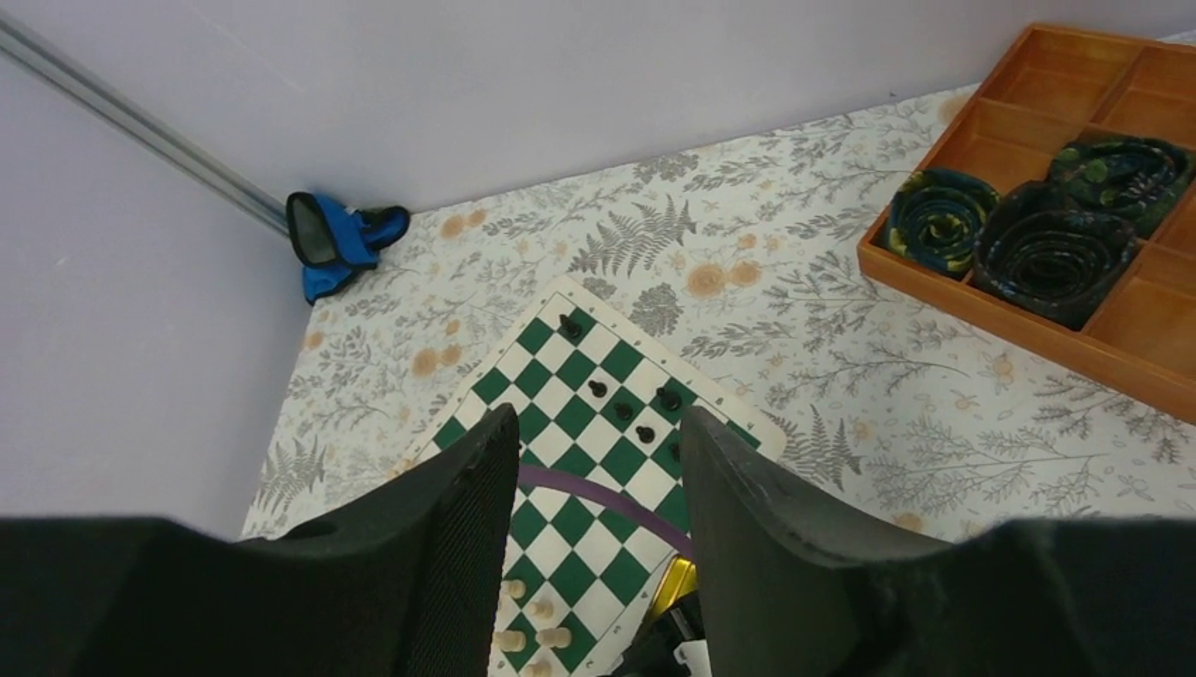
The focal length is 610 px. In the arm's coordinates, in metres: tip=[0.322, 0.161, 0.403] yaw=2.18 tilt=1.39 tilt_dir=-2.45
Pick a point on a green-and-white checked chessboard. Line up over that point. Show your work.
Green-and-white checked chessboard: at (587, 560)
Where the gripper would land: (828, 589)
Offset right in the image ≈ -0.205 m
Offset up in the image ≈ 0.035 m
Image right, in the arm's axes = (cos(yaw), sin(yaw)) = (cos(2.18), sin(2.18)) = (-0.572, 0.820)
Image up, in the arm's axes = (-sin(yaw), cos(yaw)) = (-0.820, -0.572)
Move = offset right * image right + offset up * image up = -0.205 * (-0.572, 0.820) + 0.035 * (-0.820, -0.572) = (0.089, -0.188) m
Target = tip + move = (0.322, 0.161) + (0.089, -0.188) = (0.411, -0.027) m
Length of the move = sqrt(0.089^2 + (-0.188)^2) = 0.208 m
Lined up before the move (within 0.02 m)? 0.208 >= 0.02, so no
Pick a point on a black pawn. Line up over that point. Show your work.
Black pawn: at (662, 395)
Where the gripper would land: (828, 589)
Offset right in the image ≈ -0.118 m
Offset up in the image ≈ 0.175 m
Image right, in the arm's axes = (cos(yaw), sin(yaw)) = (cos(2.18), sin(2.18)) = (-0.572, 0.820)
Image up, in the arm's axes = (-sin(yaw), cos(yaw)) = (-0.820, -0.572)
Move = offset right * image right + offset up * image up = -0.118 * (-0.572, 0.820) + 0.175 * (-0.820, -0.572) = (-0.076, -0.197) m
Target = tip + move = (0.322, 0.161) + (-0.076, -0.197) = (0.246, -0.036) m
Length of the move = sqrt((-0.076)^2 + (-0.197)^2) = 0.211 m
Lined up before the move (within 0.02 m)? 0.211 >= 0.02, so no
